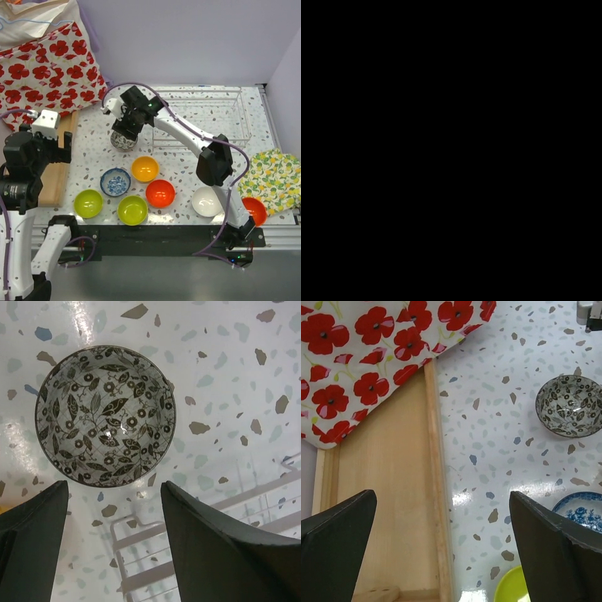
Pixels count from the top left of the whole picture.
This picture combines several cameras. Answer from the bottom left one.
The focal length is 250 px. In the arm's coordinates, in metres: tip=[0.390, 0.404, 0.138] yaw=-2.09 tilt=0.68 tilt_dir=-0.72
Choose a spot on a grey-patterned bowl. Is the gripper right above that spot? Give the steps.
Grey-patterned bowl: pixel (106, 416)
Where the gripper would land: (98, 451)
Offset right in the picture ≈ 0.010 m
Offset up in the picture ≈ 0.035 m
Picture right, in the arm's axes = (cos(yaw), sin(yaw)) = (cos(-2.09), sin(-2.09)) = (-0.496, -0.868)
Picture up, in the arm's axes = (-sin(yaw), cos(yaw)) = (0.868, -0.496)
Move = offset right · picture right + offset up · picture up = 0.010 · (-0.496, -0.868) + 0.035 · (0.868, -0.496) = (0.025, -0.026) m
Target = tip + move = (0.390, 0.404) + (0.025, -0.026) = (0.415, 0.378) m
Distance to move = √(0.025² + (-0.026)²) = 0.036 m
Lined up (within 0.02 m)? 0.036 ≥ 0.02, so no
